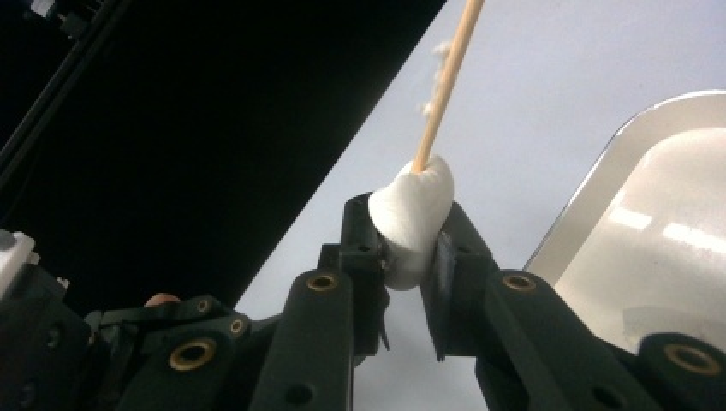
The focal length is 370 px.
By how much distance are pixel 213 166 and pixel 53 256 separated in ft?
1.396

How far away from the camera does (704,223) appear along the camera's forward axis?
15.3 cm

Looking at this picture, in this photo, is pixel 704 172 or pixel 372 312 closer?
pixel 372 312

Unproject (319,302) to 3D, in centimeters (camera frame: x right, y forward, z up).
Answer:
(-0.7, 6.4, -1.7)

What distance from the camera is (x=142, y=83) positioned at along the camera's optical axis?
0.835m

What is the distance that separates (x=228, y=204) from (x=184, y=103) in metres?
0.266

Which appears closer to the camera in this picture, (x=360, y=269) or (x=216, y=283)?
(x=360, y=269)

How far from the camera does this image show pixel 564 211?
18.2 cm

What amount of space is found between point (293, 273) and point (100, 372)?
0.242 meters

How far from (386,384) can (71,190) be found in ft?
3.081

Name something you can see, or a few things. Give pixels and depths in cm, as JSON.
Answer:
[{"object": "marshmallow", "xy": [415, 220], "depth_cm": 8.8}]

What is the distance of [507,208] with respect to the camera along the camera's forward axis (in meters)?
0.232

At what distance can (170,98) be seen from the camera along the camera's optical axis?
0.857 meters

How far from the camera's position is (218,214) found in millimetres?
967

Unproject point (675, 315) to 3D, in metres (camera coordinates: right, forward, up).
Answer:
(0.123, 0.145, -0.044)

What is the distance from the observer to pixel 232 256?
1.008 metres

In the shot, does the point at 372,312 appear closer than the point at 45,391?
Yes

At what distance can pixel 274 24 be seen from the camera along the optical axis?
2.859 ft
